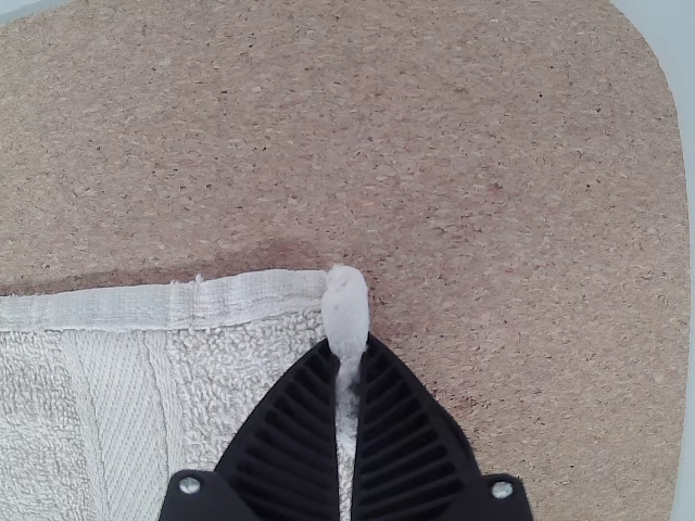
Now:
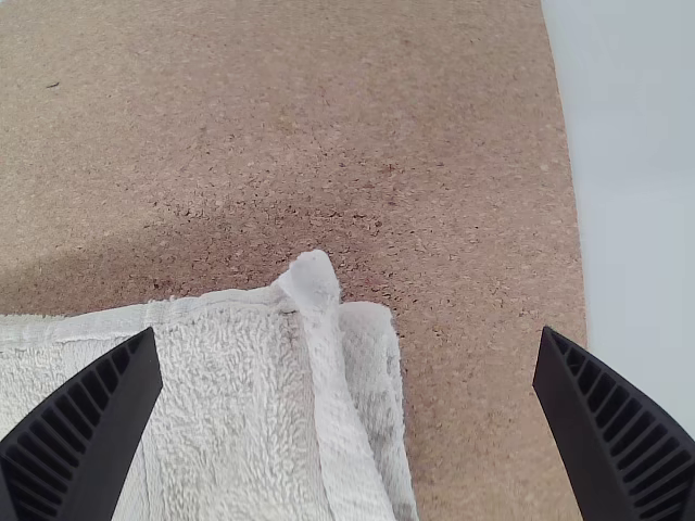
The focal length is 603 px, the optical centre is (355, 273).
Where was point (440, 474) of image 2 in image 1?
out of view
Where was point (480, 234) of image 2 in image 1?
[575, 473]
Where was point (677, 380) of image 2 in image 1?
out of view
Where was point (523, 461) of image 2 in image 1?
out of view
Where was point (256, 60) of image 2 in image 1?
[266, 219]
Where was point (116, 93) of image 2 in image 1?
[57, 260]
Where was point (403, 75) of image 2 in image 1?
[496, 253]
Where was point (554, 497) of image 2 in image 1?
out of view
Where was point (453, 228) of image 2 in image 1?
[545, 470]
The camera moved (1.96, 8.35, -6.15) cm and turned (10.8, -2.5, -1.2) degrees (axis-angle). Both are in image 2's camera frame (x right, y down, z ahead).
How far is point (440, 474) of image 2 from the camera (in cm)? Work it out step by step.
Match in image 1: out of view, so can't triangulate
Estimated depth ~ 16.6 cm
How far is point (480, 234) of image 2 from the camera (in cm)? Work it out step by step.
Match in image 1: (575, 473)
Lens distortion: too large to triangulate
Estimated depth ~ 17.5 cm
